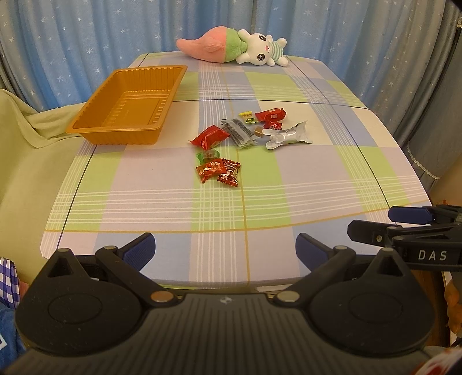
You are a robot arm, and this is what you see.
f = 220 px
Input: To bring the empty orange tray at pixel (95, 110) to the middle of the view, should the image content be dragged right or left?
Output: Right
Input: Which way, leftward or rightward in the camera's view, must the silver pouch be slid to knock into the red packet at pixel (210, 137)?
Output: Leftward
